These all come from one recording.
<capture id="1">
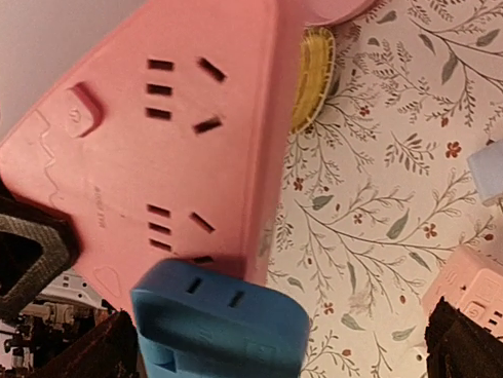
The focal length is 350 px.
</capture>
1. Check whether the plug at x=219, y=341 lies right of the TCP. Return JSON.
{"estimate": false}
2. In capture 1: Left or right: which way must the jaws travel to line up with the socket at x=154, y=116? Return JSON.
{"estimate": "left"}
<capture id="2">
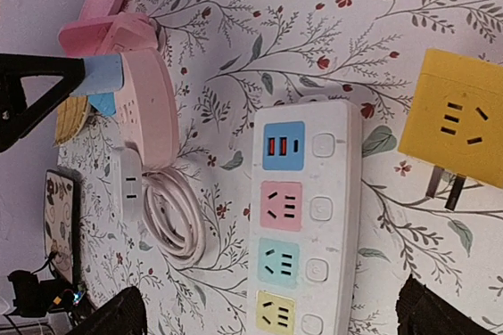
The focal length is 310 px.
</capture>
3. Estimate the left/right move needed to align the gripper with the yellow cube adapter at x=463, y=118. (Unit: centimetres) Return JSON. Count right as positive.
{"right_cm": 9.2}
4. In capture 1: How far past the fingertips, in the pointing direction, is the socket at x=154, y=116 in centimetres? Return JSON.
{"estimate_cm": 2.0}
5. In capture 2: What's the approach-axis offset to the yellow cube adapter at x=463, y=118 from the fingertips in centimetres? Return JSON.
{"estimate_cm": 5.7}
